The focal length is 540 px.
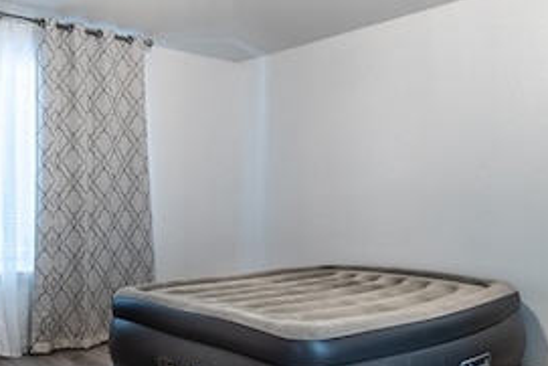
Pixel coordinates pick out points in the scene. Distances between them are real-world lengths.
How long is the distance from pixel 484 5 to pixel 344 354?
263 cm

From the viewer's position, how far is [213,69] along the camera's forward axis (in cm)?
500

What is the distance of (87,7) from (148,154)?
1240 mm

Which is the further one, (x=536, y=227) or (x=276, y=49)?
(x=276, y=49)

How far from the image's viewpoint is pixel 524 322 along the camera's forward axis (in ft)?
11.3

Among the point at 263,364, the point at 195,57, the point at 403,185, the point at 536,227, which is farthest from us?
the point at 195,57

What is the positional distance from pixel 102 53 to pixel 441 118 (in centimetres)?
252

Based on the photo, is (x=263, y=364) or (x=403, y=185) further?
(x=403, y=185)

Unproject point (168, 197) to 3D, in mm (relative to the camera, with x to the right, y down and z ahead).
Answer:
(-947, 128, 4613)

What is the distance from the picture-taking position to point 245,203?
517cm

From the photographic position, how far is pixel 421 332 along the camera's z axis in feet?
7.65

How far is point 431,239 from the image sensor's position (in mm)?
3919

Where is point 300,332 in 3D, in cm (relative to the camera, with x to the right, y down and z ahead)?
(8, 56, 202)

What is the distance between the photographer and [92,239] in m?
3.94

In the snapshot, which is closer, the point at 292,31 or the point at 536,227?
the point at 536,227

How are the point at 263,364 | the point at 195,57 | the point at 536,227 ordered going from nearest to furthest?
the point at 263,364, the point at 536,227, the point at 195,57

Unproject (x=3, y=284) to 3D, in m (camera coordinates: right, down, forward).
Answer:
(-1.91, 0.71, 3.52)

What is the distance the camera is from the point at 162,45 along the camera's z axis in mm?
4593

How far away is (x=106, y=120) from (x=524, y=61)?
2.86m

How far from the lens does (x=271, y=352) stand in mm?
2029

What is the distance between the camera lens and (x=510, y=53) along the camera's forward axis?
3.61 m

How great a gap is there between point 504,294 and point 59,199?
2913 mm

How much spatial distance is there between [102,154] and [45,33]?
3.17 feet
